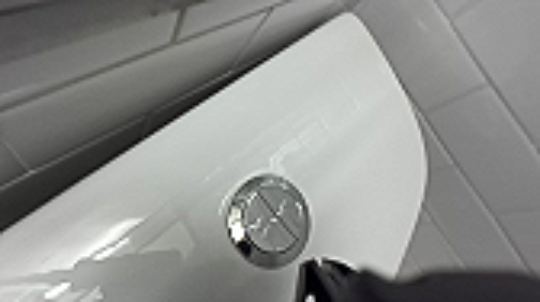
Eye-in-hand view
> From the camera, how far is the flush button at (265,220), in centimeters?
About 19.8 centimeters
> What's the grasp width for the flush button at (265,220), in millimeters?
About 59 millimeters
